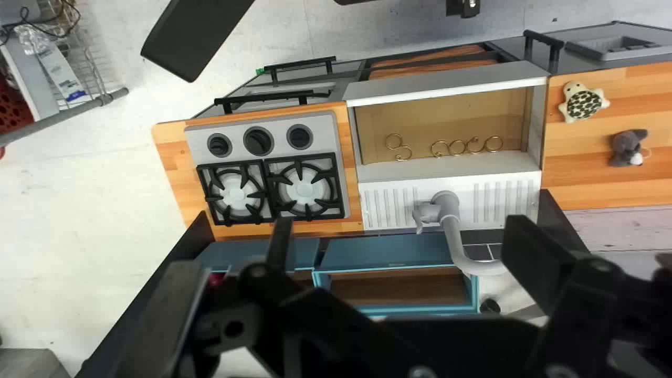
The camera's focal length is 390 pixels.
From the viewpoint of this photo, the point at x=227, y=174 is 829mm away.
The distance of the point at x=28, y=266 from the point at x=458, y=277 is about 2177mm.
The point at x=358, y=236 appears at a camera distance of 850mm.
The depth at the point at x=28, y=266 is 1980mm.
From the look of it, the point at x=96, y=21 is 1340mm from the camera.
